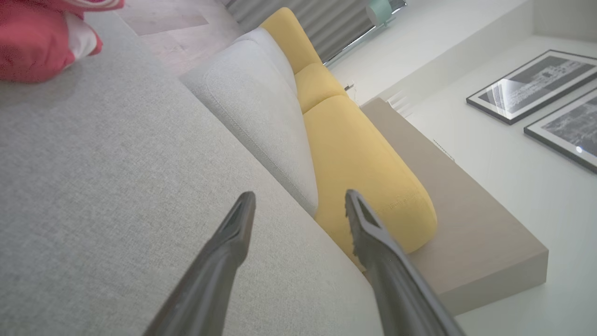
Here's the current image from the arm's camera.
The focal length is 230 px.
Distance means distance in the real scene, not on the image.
the spot at column 425, row 138–the spot at column 494, row 167 distance: 0.39 m
the spot at column 72, row 192–the spot at column 428, row 127 distance: 1.94 m
the spot at column 279, row 42–the spot at column 211, row 95 distance: 2.41 m
